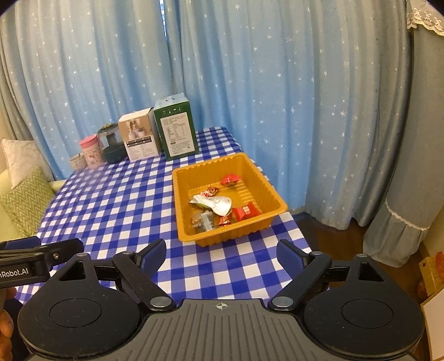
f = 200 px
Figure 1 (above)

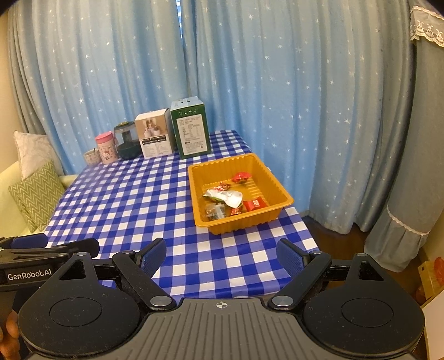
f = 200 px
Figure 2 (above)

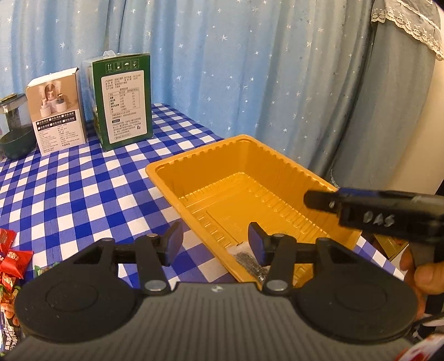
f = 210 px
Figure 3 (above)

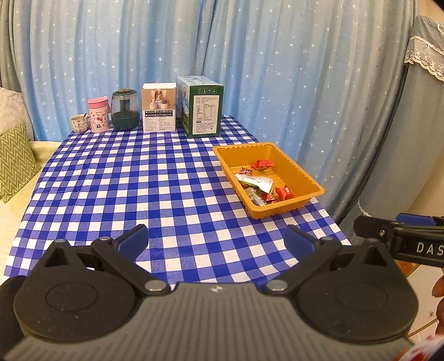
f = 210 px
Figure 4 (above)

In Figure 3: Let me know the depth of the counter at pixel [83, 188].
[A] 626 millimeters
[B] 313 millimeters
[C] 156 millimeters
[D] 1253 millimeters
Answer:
[B] 313 millimeters
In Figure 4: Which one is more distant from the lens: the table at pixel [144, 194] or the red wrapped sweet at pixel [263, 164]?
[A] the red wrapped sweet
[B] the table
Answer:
[A] the red wrapped sweet
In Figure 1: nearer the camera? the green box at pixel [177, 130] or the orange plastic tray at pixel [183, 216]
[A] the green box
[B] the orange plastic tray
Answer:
[B] the orange plastic tray
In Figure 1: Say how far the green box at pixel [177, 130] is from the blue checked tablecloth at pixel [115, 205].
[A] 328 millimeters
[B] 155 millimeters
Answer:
[A] 328 millimeters
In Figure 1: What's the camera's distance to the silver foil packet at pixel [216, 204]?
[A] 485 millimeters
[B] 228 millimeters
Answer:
[A] 485 millimeters
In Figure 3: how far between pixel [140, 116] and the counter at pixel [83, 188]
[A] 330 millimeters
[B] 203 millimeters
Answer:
[B] 203 millimeters
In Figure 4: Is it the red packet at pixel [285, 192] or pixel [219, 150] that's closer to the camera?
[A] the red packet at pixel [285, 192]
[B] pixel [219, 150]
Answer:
[A] the red packet at pixel [285, 192]
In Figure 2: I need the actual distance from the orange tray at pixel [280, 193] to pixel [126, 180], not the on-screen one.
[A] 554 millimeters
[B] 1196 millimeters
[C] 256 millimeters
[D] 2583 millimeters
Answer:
[A] 554 millimeters
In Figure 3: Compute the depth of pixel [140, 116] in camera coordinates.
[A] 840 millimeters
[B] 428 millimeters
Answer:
[B] 428 millimeters
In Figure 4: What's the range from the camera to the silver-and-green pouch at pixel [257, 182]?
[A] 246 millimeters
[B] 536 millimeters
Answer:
[B] 536 millimeters
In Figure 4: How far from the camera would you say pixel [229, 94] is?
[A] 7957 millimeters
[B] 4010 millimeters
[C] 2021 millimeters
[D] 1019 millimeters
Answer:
[D] 1019 millimeters
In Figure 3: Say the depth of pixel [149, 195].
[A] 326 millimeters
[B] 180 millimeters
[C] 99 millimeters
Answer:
[A] 326 millimeters
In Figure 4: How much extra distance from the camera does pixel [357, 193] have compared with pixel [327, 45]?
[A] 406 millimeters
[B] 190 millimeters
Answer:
[A] 406 millimeters
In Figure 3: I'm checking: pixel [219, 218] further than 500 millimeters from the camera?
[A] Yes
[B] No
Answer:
[B] No
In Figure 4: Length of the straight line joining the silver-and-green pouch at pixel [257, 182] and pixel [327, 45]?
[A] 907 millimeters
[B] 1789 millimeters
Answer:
[A] 907 millimeters
